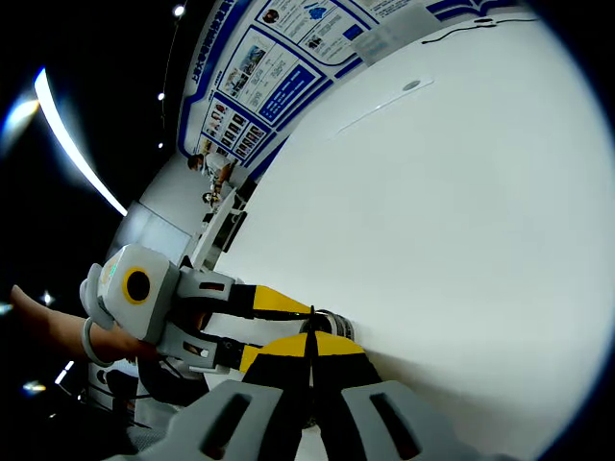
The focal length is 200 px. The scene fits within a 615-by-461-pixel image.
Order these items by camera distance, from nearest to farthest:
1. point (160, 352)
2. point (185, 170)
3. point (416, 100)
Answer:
point (160, 352)
point (416, 100)
point (185, 170)

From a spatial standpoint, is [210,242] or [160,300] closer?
[160,300]

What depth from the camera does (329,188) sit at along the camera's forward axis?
28.8cm

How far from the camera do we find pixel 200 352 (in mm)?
124

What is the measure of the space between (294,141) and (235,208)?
158.2cm

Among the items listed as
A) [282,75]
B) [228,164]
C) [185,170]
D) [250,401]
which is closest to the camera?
[250,401]

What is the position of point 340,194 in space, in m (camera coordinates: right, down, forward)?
(0.038, -0.055, 0.255)

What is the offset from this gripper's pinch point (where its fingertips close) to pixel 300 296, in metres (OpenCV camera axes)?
(-0.016, 0.001, 0.084)

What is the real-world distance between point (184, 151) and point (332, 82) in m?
3.538

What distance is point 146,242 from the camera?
3.289 meters

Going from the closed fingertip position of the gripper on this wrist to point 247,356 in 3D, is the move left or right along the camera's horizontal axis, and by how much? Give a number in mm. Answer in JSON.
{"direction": "left", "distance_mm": 49}

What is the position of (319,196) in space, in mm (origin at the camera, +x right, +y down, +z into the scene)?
(12, -62, 301)

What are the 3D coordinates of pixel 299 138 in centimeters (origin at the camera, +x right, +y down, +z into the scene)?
(-4.5, -37.5, 71.0)

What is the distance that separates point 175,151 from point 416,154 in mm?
5111

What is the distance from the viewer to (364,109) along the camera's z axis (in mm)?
362

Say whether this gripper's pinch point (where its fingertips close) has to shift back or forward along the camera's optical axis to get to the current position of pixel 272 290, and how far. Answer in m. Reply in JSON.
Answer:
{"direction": "forward", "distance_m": 0.021}

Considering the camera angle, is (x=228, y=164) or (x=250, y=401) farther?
(x=228, y=164)

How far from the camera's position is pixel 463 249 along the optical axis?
10.2cm

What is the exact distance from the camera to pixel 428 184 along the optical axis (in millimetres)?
150

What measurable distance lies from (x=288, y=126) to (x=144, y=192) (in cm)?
355.8

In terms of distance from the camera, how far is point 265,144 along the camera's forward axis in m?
2.869

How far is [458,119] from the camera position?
0.479 ft

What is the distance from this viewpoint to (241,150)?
10.253 feet

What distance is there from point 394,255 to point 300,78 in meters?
2.355

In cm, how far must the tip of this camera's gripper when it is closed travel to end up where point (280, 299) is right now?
3.6

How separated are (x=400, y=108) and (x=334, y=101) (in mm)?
522

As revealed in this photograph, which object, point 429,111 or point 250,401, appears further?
point 429,111
